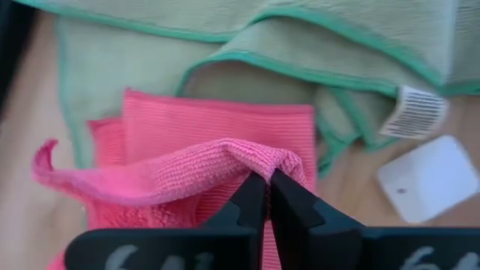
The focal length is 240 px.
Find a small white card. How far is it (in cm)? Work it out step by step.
Position in the image: (429, 178)
Endpoints: (413, 149), (446, 209)
Span in the image = sqrt((446 - 413)^2 + (209 - 149)^2) = 68 px
Real span ≈ 3.7 cm
Depth = focal length * real span / span in the image = 240 * 3.7 / 68 = 13.1 cm
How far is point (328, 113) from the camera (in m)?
0.132
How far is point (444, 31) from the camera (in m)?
0.129
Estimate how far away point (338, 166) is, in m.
0.144
